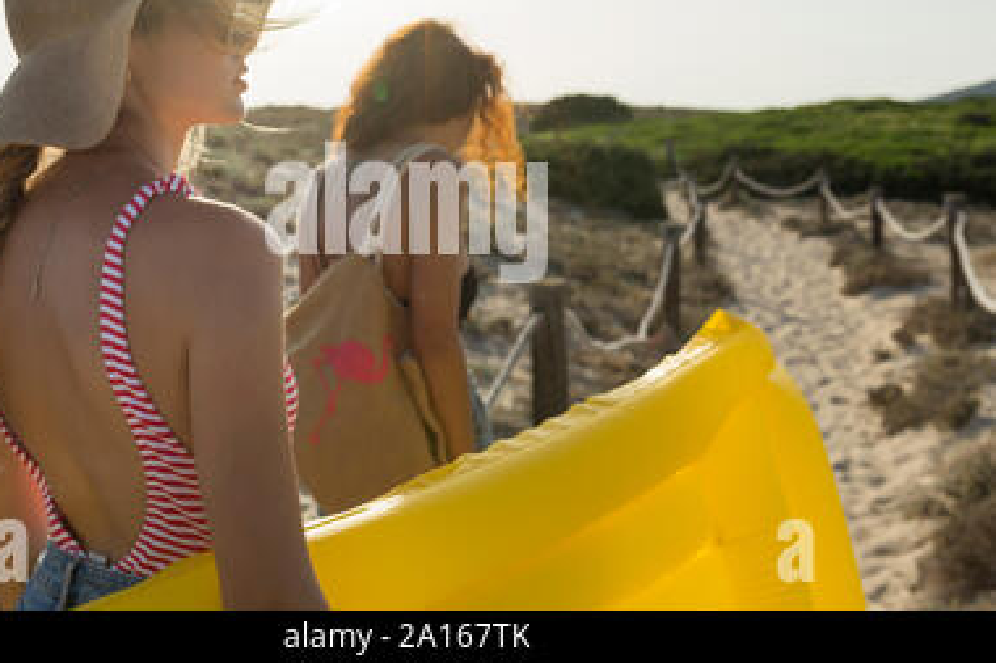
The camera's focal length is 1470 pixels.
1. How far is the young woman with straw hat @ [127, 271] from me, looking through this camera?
approx. 4.4 feet
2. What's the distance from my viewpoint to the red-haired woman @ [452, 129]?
approx. 8.1 feet
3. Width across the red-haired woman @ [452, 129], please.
approx. 1.1 feet
